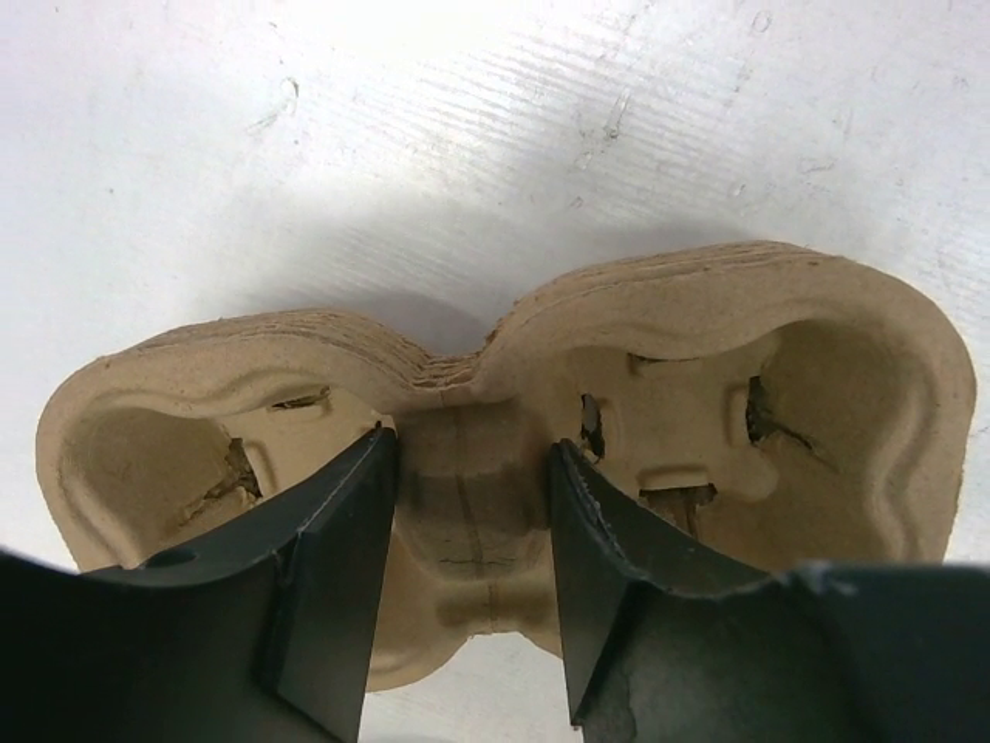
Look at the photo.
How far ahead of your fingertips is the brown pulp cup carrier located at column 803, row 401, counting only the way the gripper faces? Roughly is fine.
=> Still 1 cm.
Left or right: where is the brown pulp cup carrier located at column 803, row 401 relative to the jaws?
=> Right, that's it.
